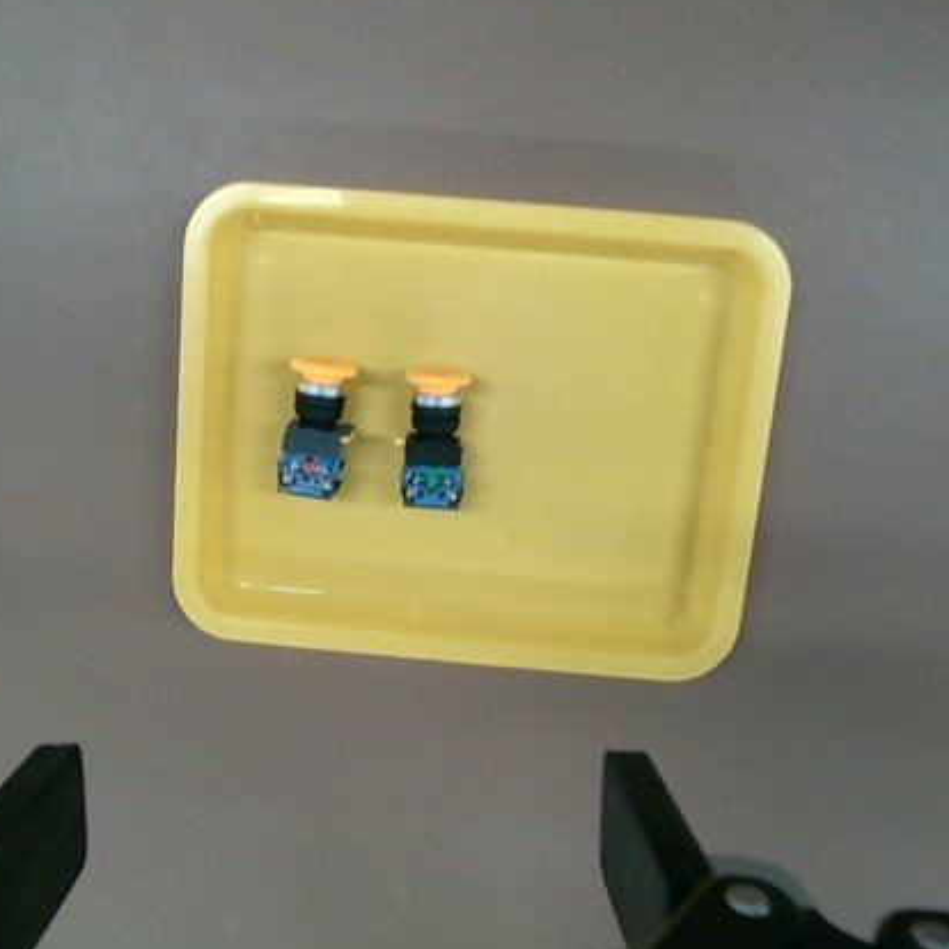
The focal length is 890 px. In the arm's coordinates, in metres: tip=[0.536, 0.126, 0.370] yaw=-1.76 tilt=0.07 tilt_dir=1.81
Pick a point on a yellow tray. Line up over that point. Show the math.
Yellow tray: pixel (617, 333)
Going straight down, the gripper lands at: (422, 469)
Error right in the image ~ 0.113 m
Error up in the image ~ 0.075 m
Image right, in the arm's axes = (cos(yaw), sin(yaw)) = (cos(-1.76), sin(-1.76)) = (-0.188, -0.982)
Image up, in the arm's axes = (-sin(yaw), cos(yaw)) = (0.982, -0.188)
Move = error right * image right + error up * image up = 0.113 * (-0.188, -0.982) + 0.075 * (0.982, -0.188) = (0.052, -0.125) m
Goal = tip + move = (0.536, 0.126) + (0.052, -0.125) = (0.588, 0.001) m
Length of the move = sqrt(0.052**2 + (-0.125)**2) = 0.135 m
Lined up already (within 0.02 m)? 0.135 >= 0.02, so no
